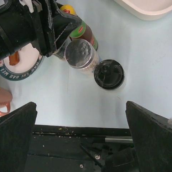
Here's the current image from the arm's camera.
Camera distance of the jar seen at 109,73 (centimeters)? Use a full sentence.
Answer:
The camera is separated from the jar seen at 109,73 by 30.8cm.
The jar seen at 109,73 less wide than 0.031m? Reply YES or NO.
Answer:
NO
